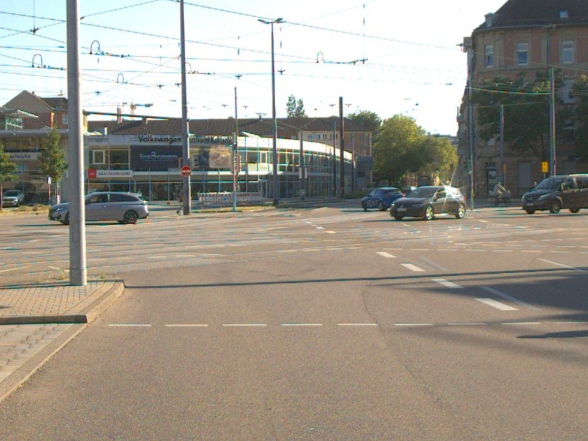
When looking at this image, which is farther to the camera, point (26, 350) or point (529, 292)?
point (529, 292)

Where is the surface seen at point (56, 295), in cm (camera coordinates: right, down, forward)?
(-327, 99, 1317)

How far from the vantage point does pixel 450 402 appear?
7.35m

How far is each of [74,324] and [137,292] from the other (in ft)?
12.7

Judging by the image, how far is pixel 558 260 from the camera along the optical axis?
22172mm

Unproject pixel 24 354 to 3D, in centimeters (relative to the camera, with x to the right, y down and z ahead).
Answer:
(-258, 122, 915)

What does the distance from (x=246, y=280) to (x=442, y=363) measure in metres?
8.07

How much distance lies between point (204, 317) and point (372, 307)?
2.67 m

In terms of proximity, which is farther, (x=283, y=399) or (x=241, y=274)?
(x=241, y=274)

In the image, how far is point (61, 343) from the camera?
969 centimetres

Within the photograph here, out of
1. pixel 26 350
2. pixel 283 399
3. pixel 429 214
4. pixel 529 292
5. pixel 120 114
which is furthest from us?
pixel 120 114

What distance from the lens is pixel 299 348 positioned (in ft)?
32.3

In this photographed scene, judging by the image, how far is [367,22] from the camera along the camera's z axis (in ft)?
107

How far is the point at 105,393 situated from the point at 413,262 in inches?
554

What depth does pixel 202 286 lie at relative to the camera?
52.3 feet

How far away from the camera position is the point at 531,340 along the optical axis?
10.8m

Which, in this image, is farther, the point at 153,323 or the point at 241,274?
the point at 241,274

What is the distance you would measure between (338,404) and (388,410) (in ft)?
1.23

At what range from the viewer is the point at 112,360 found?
29.1ft

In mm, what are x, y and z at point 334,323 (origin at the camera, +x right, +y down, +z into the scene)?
(482, 1184, 11783)

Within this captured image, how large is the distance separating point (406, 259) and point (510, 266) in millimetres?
2377

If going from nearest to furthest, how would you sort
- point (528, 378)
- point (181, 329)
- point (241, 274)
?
1. point (528, 378)
2. point (181, 329)
3. point (241, 274)

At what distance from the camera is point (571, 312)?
44.2 feet
